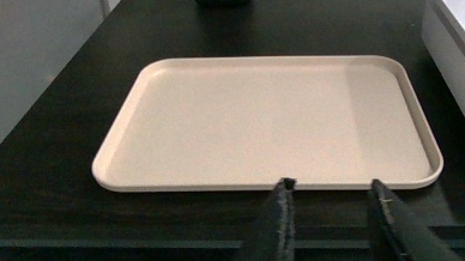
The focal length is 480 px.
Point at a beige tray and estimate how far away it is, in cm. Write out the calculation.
Pixel: (330, 122)
Endpoints: (112, 124), (425, 121)
Span in the image = sqrt((425 - 112)^2 + (124 - 121)^2) = 313 px
Actual span: about 30.0 cm
Distance from the camera = focal length * actual span / span in the image = 480 * 30.0 / 313 = 46.0 cm
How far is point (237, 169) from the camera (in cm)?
42.2
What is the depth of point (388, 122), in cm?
47.1
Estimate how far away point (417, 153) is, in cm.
42.7
